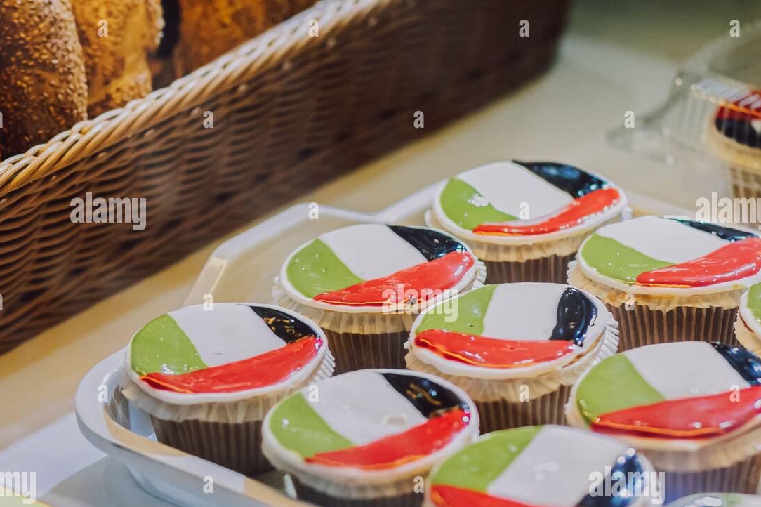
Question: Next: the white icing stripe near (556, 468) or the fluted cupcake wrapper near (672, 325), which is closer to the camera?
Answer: Should be the white icing stripe.

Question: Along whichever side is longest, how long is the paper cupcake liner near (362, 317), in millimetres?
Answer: About 77 millimetres.

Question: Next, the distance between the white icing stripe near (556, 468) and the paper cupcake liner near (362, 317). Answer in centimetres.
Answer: It comes to 12.8 centimetres.

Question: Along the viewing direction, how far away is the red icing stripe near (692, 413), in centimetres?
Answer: That's 50.8 centimetres.

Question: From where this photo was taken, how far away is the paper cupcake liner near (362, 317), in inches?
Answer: Maybe 23.2 inches.

